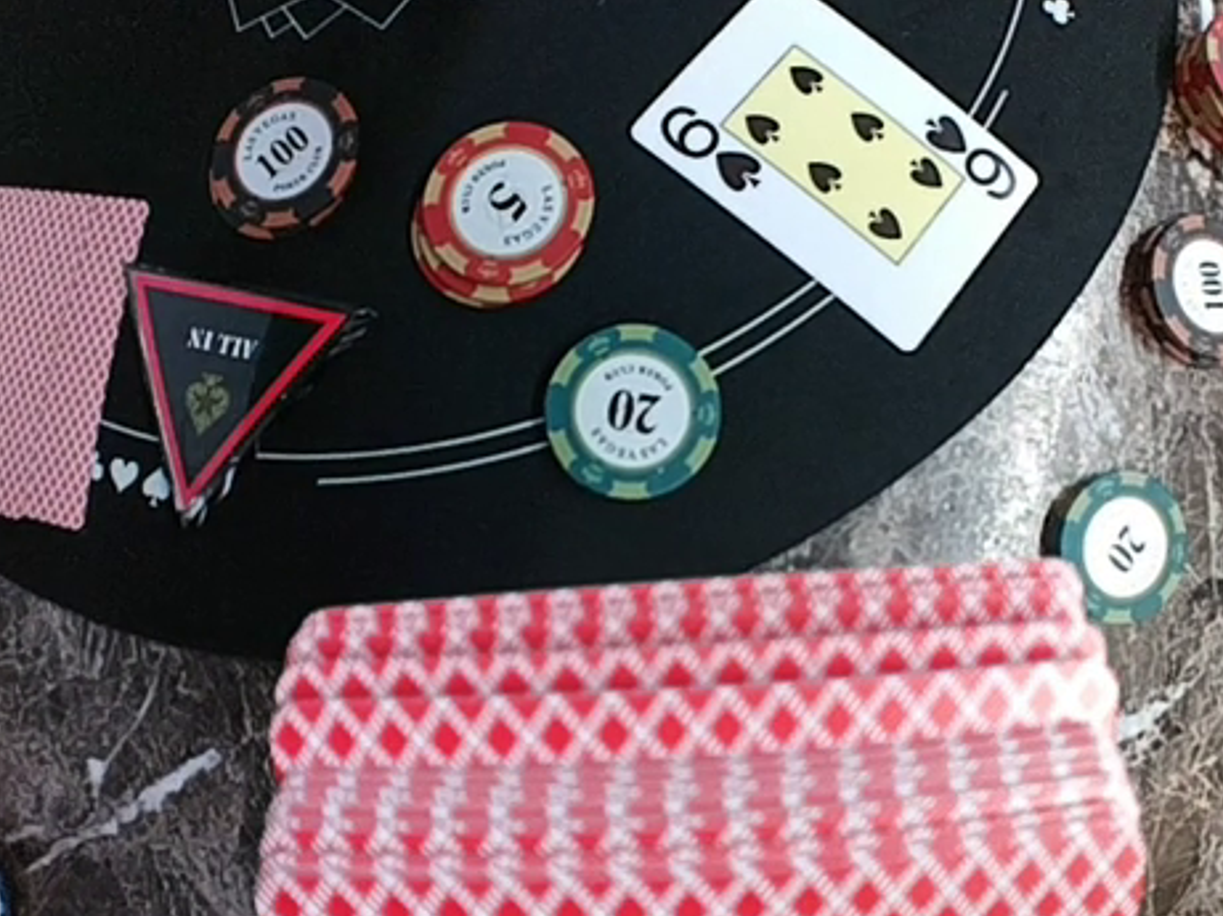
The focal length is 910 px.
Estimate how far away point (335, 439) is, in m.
0.21
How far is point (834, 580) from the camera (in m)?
0.07
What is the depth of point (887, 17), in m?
0.21
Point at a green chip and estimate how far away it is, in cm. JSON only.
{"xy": [630, 399], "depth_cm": 20.5}
